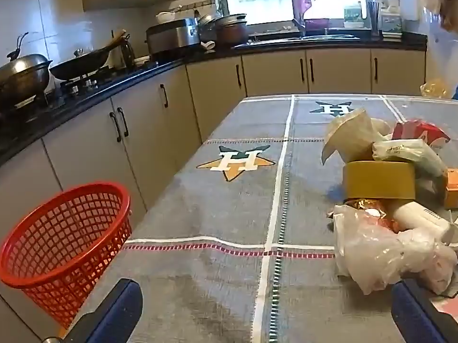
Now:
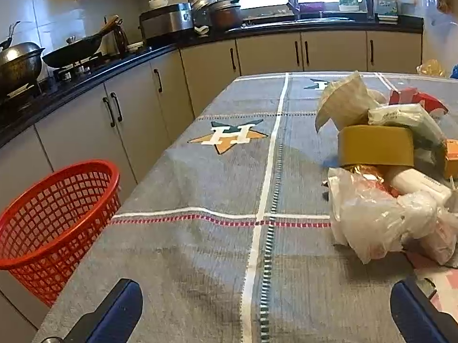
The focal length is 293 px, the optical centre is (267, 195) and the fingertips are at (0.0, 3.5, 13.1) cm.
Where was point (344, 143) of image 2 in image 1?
[349, 178]
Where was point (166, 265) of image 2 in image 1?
[179, 293]
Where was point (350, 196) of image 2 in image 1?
[353, 234]
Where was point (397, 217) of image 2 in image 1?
[397, 253]
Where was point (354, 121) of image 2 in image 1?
[359, 153]
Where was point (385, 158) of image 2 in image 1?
[388, 192]
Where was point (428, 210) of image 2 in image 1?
[426, 247]
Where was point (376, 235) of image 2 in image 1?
[377, 269]
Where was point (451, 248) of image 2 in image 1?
[447, 279]
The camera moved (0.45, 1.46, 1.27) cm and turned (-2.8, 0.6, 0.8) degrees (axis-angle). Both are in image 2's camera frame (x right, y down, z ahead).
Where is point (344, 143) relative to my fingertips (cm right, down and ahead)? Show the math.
In image 1: (349, 178)
Lens distortion: small
Without the rotation = (349, 178) rotated by (2.8, -0.6, -0.8) degrees = (346, 163)
Disparity in y = 163 - 143 = 20 px
Pixels from centre = 163 - 195 = -32 px
Depth = (focal length * move down - pixels from centre * move ahead) / disparity = (293 * 1.46 - (-32) * 1.27) / 20 = (427.78 - (-40.64)) / 20 = 468.42 / 20 = 23.4 cm
Right of the camera ~ 6.4 cm
Down from the camera ~ -4.4 cm
Offset = (right, down, depth) - fingertips = (6.4, -4.4, 23.4) - (0.0, 3.5, 13.1) = (6.4, -7.9, 10.3) cm
Between the fingers? no
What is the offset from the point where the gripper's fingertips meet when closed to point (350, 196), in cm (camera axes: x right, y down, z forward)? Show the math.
In image 1: (353, 234)
Lens distortion: too large to triangulate
Depth ~ 17.4 cm
Right of the camera ~ 5.1 cm
Down from the camera ~ 0.0 cm
Offset = (right, down, depth) - fingertips = (5.1, 0.0, 17.4) - (0.0, 3.5, 13.1) = (5.1, -3.5, 4.3) cm
Between the fingers? no
